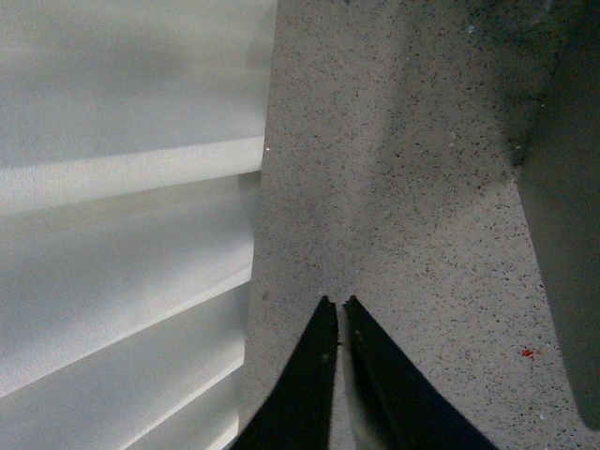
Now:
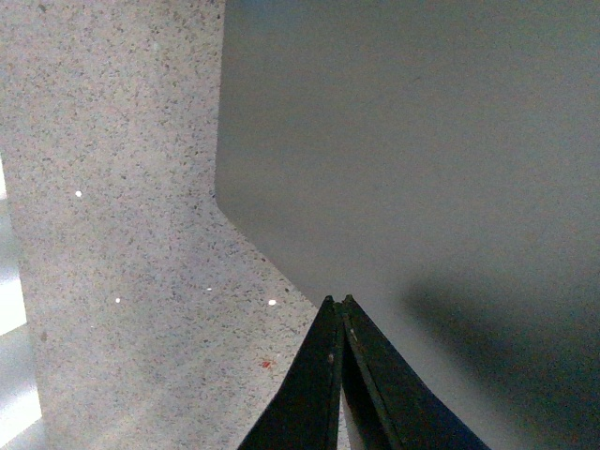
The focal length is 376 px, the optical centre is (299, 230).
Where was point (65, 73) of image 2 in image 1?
[353, 60]
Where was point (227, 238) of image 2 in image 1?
[511, 221]
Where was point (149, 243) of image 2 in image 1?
[410, 219]
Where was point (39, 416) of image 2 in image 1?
[241, 364]
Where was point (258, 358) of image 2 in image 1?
[518, 345]
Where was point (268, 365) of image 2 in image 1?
[530, 354]
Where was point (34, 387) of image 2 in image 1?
[242, 339]
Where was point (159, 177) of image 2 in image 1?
[440, 157]
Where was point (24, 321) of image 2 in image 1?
[249, 279]
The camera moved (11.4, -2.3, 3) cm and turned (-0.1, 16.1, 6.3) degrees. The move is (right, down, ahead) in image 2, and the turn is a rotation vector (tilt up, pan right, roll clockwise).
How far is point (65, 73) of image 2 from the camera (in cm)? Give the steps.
In image 1: (353, 60)
Lens distortion: small
With the camera's turn undone = (353, 60) rotated by (0.1, -16.1, -6.3) degrees = (228, 59)
Parallax in x = 228 - 65 = 163 px
Pixels from centre = 228 - 299 = -71 px
Depth = (focal length * move right - pixels from centre * move ahead) / parallax = (376 * 11.4 - (-71) * 3) / 163 = (4286.4 - (-213)) / 163 = 4499.4 / 163 = 27.6 cm
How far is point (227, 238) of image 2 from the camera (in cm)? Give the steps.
In image 1: (511, 221)
Lens distortion: small
With the camera's turn undone = (511, 221) rotated by (0.1, -16.1, -6.3) degrees = (386, 206)
Parallax in x = 386 - 227 = 159 px
Pixels from centre = 386 - 299 = 87 px
Depth = (focal length * move right - pixels from centre * move ahead) / parallax = (376 * 11.4 - 87 * 3) / 159 = (4286.4 - 261) / 159 = 4025.4 / 159 = 25.3 cm
